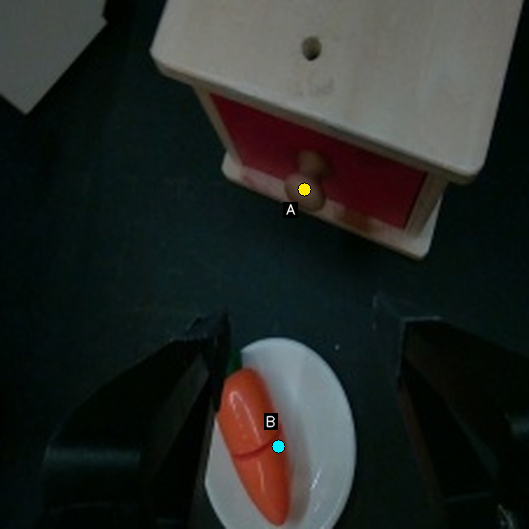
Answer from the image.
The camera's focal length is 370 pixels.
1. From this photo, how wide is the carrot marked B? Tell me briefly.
Just about 31 mm.
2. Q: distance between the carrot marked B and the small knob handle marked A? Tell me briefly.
It's about 116 mm.
